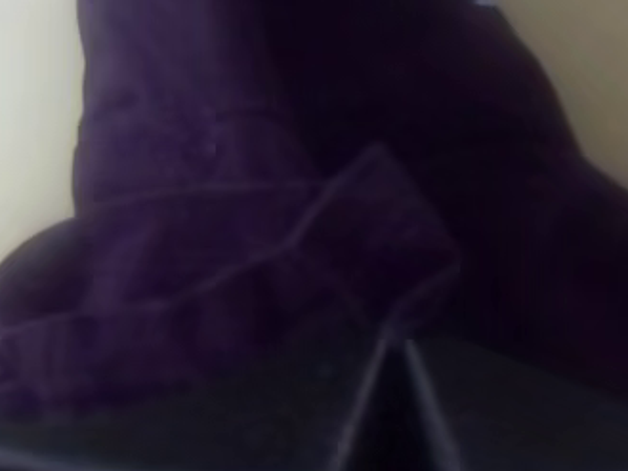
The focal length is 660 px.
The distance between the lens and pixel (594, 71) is 275 mm.
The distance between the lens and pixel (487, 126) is 246 mm.
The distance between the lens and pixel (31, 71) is 321 mm.
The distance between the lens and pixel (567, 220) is 228 mm.
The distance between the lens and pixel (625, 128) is 267 mm.
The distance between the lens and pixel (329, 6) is 269 mm.
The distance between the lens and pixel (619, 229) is 222 mm.
